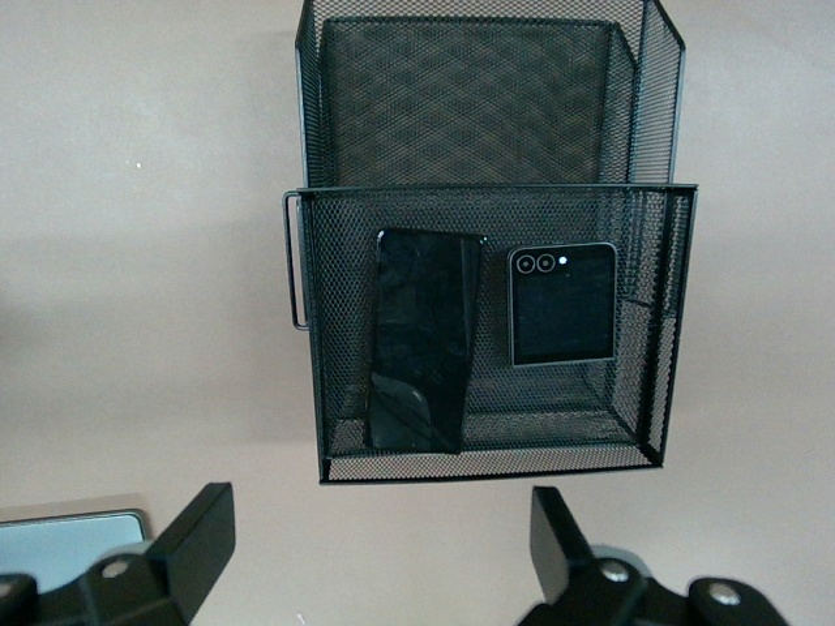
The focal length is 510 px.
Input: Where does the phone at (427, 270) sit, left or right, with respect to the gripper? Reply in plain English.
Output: With the gripper as reference, the phone at (427, 270) sits to the right.
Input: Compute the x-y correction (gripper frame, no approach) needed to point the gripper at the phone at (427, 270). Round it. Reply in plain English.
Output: The in-plane displacement from the gripper axis to the phone at (427, 270) amounts to 0.02 meters to the right and 0.07 meters up.
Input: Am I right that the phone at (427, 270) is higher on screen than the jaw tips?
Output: Yes.
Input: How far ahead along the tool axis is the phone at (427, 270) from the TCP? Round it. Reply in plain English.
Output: In the pointing direction, the distance still to close between the jaws and the phone at (427, 270) is 0.17 meters.
